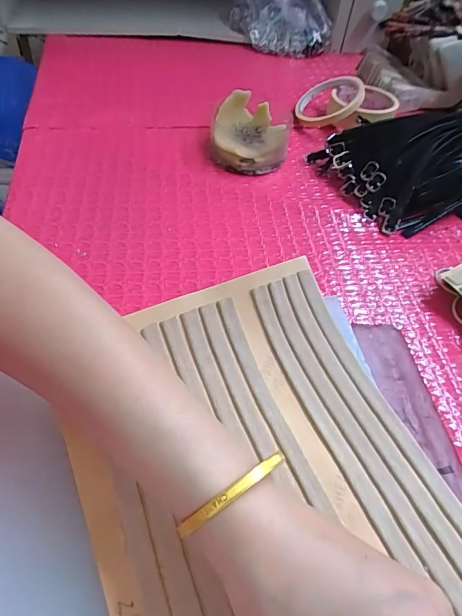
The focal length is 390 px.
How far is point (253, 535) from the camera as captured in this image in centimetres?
14.0

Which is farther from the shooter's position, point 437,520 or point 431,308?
point 431,308

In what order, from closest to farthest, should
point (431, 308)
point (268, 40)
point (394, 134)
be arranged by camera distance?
point (431, 308)
point (394, 134)
point (268, 40)

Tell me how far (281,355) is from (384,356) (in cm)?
9.2

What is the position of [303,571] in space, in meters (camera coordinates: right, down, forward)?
(0.025, 0.090, 0.131)

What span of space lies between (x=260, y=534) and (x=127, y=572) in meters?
0.091

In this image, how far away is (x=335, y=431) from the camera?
9.39 inches

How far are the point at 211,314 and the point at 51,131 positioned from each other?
1.233 feet

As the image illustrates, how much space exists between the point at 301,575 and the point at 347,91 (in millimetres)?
590

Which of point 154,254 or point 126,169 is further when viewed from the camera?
point 126,169

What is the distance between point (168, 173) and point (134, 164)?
53mm

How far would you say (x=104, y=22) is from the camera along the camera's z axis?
33.21 inches

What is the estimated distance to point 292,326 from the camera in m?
0.266

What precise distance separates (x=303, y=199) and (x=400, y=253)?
119 mm

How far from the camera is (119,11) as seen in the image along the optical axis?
2.582 feet

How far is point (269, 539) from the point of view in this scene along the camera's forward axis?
0.456 feet

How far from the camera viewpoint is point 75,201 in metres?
0.413

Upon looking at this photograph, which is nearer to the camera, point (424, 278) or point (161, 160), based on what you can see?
point (424, 278)

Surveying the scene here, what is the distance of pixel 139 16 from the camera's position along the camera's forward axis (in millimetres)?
828

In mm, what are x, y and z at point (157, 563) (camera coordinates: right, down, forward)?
(-36, 124, 187)

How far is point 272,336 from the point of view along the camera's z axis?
262 millimetres

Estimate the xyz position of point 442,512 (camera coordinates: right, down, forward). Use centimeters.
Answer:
(11.5, 11.1, 21.2)

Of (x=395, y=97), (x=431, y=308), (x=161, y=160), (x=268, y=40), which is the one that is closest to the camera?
(x=431, y=308)
